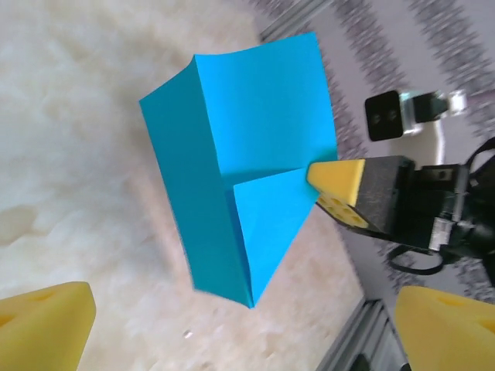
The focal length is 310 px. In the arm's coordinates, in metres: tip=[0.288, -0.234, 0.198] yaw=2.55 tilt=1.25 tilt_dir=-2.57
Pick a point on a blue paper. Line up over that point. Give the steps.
Blue paper: at (240, 124)
Where the gripper would land: (14, 345)
Offset right in the image: about 0.032 m
Offset up in the image: about 0.123 m
Image right, in the arm's axes = (cos(yaw), sin(yaw)) = (cos(2.55), sin(2.55)) = (-0.830, 0.558)
Image up, in the arm's axes = (-sin(yaw), cos(yaw)) = (-0.558, -0.830)
Move = offset right * image right + offset up * image up = 0.032 * (-0.830, 0.558) + 0.123 * (-0.558, -0.830) = (-0.095, -0.084) m
Target = tip + move = (0.288, -0.234) + (-0.095, -0.084) = (0.193, -0.318) m
Distance to move = sqrt((-0.095)^2 + (-0.084)^2) = 0.127 m
Already lined up (within 0.02 m)? 0.127 >= 0.02, so no
